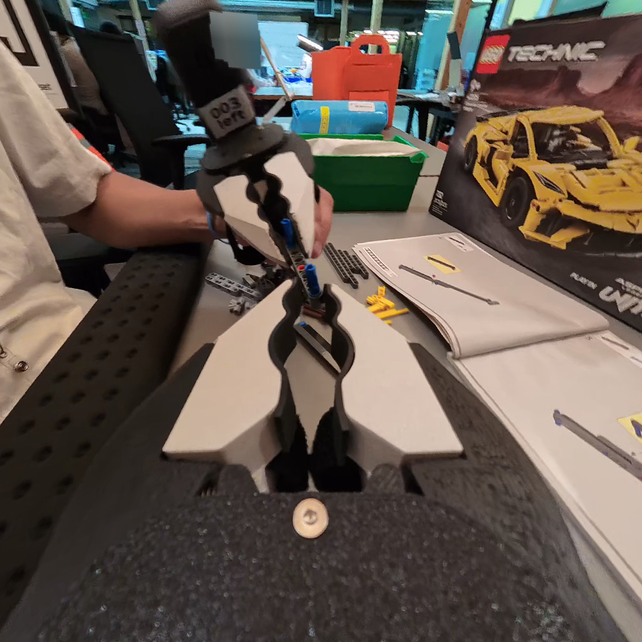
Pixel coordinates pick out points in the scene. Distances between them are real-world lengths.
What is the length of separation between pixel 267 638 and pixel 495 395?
0.875ft

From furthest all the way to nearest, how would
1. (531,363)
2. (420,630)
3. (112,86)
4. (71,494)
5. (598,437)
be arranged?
(112,86), (531,363), (598,437), (71,494), (420,630)

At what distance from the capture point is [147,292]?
320 millimetres

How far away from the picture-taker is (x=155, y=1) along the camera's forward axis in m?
4.626

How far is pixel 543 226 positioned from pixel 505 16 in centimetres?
666.0

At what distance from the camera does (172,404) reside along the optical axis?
0.074 metres

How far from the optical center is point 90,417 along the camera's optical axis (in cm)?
20.7

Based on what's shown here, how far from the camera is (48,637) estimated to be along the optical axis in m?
0.038

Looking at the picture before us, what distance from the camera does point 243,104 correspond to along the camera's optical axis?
0.228 metres

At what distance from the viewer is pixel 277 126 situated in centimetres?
23.6

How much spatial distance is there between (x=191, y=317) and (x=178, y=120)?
4417mm

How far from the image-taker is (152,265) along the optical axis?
0.363 metres

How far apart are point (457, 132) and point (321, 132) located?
81.0 centimetres

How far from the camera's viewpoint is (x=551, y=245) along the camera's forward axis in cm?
39.0

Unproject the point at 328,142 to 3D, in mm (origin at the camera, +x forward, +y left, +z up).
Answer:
(499, -10, 309)

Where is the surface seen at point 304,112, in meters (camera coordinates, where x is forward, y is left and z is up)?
(1.077, 0.064, 0.781)

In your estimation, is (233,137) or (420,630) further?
(233,137)

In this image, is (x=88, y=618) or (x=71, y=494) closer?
(x=88, y=618)

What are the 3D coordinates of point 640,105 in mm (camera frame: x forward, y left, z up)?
(291, -314, 213)

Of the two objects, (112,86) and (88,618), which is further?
(112,86)

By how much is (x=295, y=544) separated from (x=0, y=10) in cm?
88.8

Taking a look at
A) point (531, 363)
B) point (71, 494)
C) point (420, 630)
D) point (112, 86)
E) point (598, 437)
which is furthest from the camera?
point (112, 86)

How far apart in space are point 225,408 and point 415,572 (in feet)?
0.166
